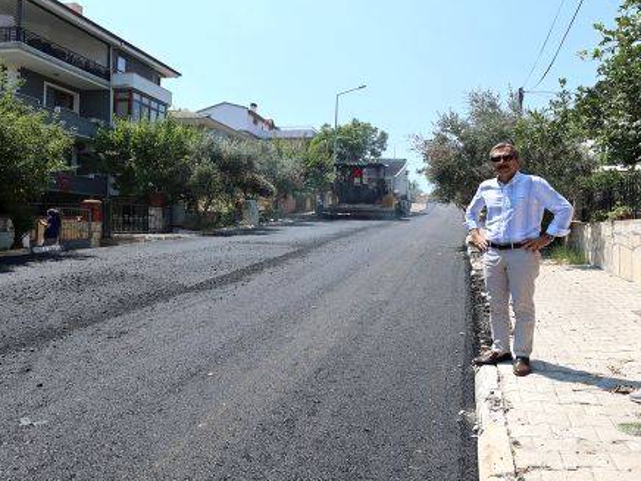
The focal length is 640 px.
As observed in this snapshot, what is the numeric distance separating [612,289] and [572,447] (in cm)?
666

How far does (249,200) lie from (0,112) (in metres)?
20.2

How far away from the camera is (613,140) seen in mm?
9635

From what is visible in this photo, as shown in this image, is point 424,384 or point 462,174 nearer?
point 424,384

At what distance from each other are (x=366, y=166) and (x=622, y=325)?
30909 millimetres

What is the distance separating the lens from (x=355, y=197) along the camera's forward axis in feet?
122

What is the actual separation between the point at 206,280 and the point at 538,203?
6.29 metres

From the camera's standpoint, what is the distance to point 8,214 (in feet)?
51.1

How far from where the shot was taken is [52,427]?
12.7ft

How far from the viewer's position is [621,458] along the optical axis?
3164 millimetres

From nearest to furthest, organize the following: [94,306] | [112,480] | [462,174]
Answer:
[112,480] < [94,306] < [462,174]

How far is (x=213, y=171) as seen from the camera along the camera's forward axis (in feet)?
93.8

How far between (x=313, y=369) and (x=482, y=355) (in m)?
1.42

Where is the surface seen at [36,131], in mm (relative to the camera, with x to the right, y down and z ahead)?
(-6669, -2560, 15483)

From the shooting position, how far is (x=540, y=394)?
426 cm

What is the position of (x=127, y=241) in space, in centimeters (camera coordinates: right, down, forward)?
(-636, 5, 2162)

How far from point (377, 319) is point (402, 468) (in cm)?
390

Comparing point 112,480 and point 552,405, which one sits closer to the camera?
point 112,480

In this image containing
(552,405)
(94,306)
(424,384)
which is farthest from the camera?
(94,306)

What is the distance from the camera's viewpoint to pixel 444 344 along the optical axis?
5.99 m

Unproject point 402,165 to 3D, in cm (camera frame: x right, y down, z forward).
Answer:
(816, -748, 6377)

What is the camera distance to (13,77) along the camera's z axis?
90.3ft

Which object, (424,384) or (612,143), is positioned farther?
(612,143)
